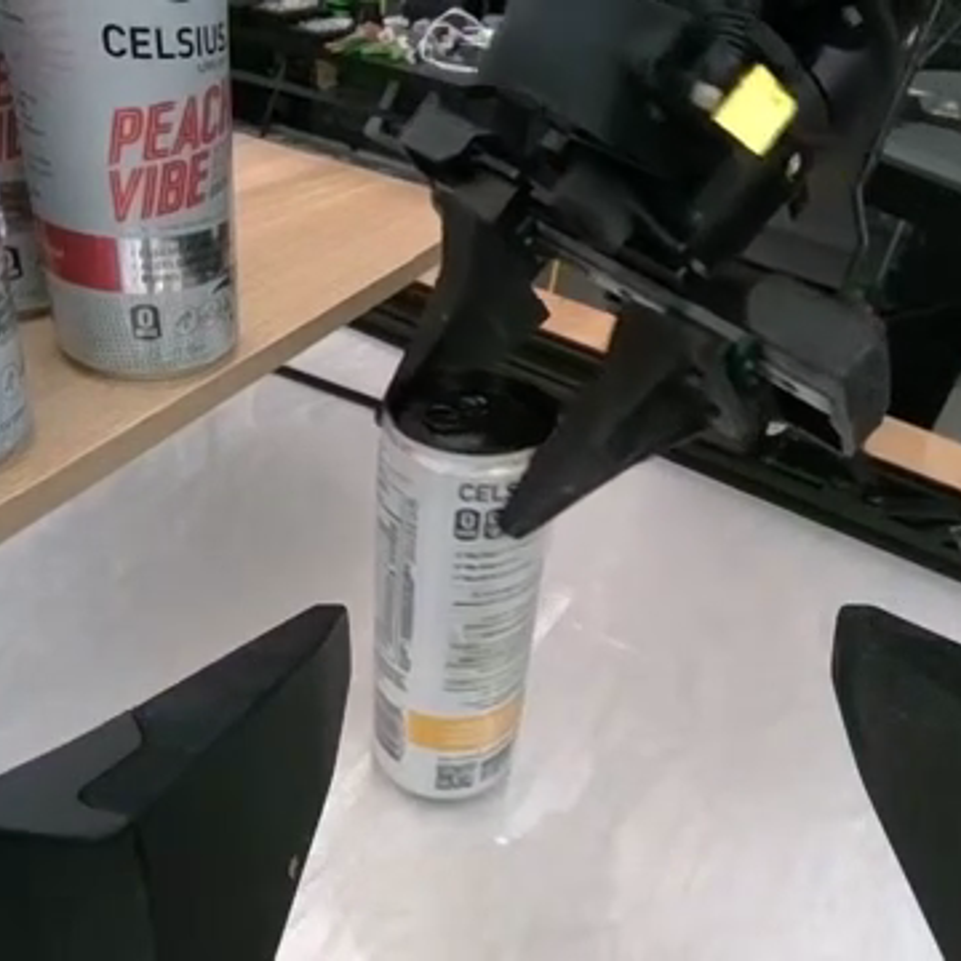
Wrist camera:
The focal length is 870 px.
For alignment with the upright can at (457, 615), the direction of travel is left.
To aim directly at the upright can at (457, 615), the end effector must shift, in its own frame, down.
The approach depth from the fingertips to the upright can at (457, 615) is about 14.9 centimeters.
